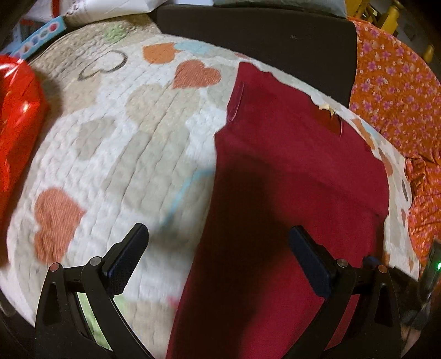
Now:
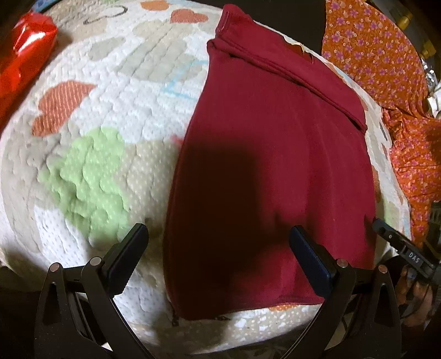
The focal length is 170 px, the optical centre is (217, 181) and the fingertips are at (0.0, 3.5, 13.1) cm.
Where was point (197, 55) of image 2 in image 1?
[200, 158]
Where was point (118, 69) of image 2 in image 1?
[106, 186]
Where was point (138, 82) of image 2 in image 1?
[130, 213]
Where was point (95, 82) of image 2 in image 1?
[84, 204]
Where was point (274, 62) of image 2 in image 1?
[297, 164]
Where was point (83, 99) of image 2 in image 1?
[76, 227]
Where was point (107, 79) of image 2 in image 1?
[96, 202]
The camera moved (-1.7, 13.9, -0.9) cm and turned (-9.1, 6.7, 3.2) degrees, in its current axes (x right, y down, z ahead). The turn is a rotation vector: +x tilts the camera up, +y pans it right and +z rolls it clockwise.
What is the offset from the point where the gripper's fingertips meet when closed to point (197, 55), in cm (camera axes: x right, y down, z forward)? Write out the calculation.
Same point in image 1: (200, 158)
Lens distortion: too large to triangulate
Estimated depth: about 21.7 cm
Right of the camera: about -3.3 cm
Down from the camera: about -20.2 cm
Offset = (right, down, depth) - fingertips = (-3.3, -20.2, 21.7) - (0.0, 3.5, 13.1) = (-3.3, -23.7, 8.6) cm
Between the fingers? no
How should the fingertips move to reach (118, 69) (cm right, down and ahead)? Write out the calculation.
Same point in image 1: (106, 186)
Lens distortion: too large to triangulate
Estimated depth: about 16.6 cm
Right of the camera: about -13.7 cm
Down from the camera: about -15.4 cm
Offset = (right, down, depth) - fingertips = (-13.7, -15.4, 16.6) - (0.0, 3.5, 13.1) = (-13.7, -18.9, 3.5) cm
Between the fingers? no
